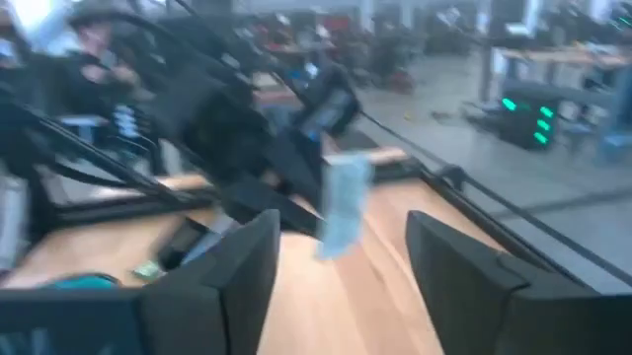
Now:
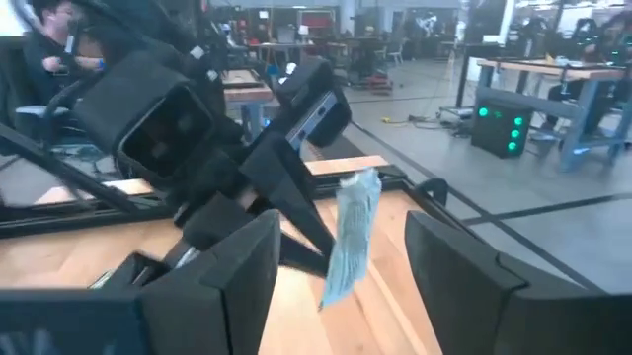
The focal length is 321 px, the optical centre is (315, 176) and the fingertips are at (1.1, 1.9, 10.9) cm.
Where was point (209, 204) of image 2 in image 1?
[241, 182]
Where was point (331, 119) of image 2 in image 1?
[342, 112]
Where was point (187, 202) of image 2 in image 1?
[224, 181]
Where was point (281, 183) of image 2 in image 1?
[297, 165]
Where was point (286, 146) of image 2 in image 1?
[302, 136]
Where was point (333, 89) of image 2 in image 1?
[345, 87]
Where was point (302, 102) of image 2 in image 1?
[320, 100]
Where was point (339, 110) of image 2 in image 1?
[349, 104]
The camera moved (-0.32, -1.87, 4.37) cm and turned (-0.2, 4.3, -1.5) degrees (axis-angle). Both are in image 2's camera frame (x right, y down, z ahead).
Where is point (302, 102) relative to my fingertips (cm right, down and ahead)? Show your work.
In image 1: (320, 100)
Lens distortion: small
Without the rotation = (320, 100) rotated by (0.2, -4.3, 1.5) degrees = (298, 99)
Disparity in x = 298 - 302 = -4 px, too small to triangulate
Depth ≈ 20.8 cm
Right of the camera = (x - centre x) * depth / focal length = (302 - 315) * 20.8 / 321 = -0.8 cm
Down from the camera = (y - centre y) * depth / focal length = (102 - 176) * 20.8 / 321 = -4.8 cm
Offset = (right, down, depth) - fingertips = (-0.8, -4.8, 20.8) - (1.1, 1.9, 10.9) = (-1.9, -6.7, 9.9) cm
If I closed now, would that point be between the fingertips? no
